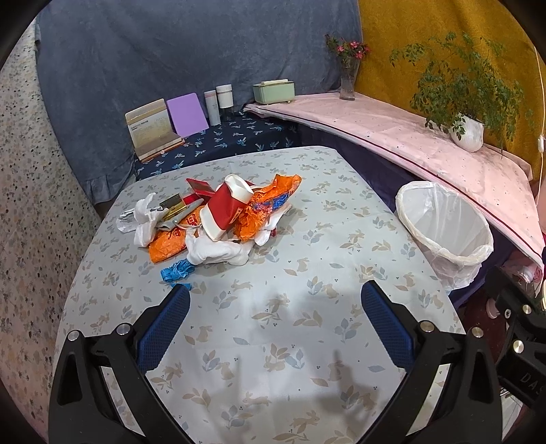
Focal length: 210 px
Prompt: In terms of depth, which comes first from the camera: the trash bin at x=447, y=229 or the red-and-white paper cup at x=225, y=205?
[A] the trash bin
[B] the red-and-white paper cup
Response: B

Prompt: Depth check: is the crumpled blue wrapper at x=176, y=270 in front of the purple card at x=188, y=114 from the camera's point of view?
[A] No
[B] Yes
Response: B

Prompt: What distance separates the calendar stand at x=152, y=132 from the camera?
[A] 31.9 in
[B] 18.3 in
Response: A

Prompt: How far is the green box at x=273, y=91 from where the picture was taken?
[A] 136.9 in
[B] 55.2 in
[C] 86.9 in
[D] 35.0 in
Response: D

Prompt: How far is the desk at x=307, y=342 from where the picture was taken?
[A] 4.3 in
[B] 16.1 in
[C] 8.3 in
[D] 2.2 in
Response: C

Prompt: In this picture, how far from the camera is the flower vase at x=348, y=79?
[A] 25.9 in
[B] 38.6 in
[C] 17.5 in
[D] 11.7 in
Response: B

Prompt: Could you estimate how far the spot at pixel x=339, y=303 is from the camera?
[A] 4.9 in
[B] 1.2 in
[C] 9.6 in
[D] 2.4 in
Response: C

